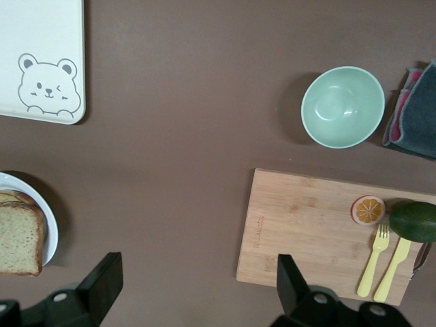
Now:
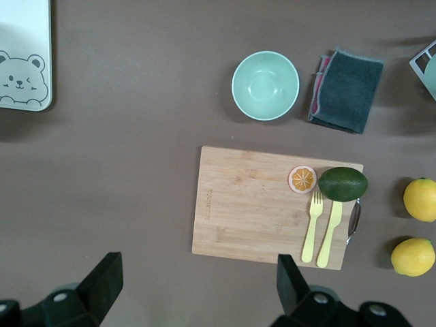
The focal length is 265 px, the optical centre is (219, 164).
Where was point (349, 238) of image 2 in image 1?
[413, 273]
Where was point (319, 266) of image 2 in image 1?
[375, 300]
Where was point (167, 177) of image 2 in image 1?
[213, 200]
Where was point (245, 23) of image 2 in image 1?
[318, 26]
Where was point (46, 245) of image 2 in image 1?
[80, 263]
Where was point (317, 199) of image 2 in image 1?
[383, 232]
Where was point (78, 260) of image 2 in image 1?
hidden
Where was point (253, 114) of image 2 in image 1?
[320, 137]
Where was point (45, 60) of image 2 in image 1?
[77, 65]
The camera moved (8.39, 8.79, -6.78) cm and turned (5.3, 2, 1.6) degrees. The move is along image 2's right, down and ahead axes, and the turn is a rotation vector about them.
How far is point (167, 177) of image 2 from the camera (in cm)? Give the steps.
Match in image 1: (213, 200)
Lens distortion: small
Without the rotation = (213, 200) rotated by (-5.3, -2, -1.6) degrees = (205, 226)
Disparity in y = 226 - 177 = 49 px
Pixels from centre = 226 - 164 = 62 px
Depth = (focal length * move down - pixels from centre * move ahead) / disparity = (265 * 8.79 - 62 * (-6.78)) / 49 = (2329.35 - (-420.36)) / 49 = 2749.71 / 49 = 56.1 cm
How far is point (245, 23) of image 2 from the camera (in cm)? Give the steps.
Match in image 1: (318, 26)
Lens distortion: small
Without the rotation = (318, 26) rotated by (-5.3, -2, -1.6) degrees = (300, 55)
Disparity in x = 300 - 245 = 55 px
Pixels from centre = 300 - 219 = 81 px
Depth = (focal length * move right - pixels from centre * move ahead) / disparity = (265 * 8.39 - 81 * (-6.78)) / 55 = (2223.35 - (-549.18)) / 55 = 2772.53 / 55 = 50.4 cm
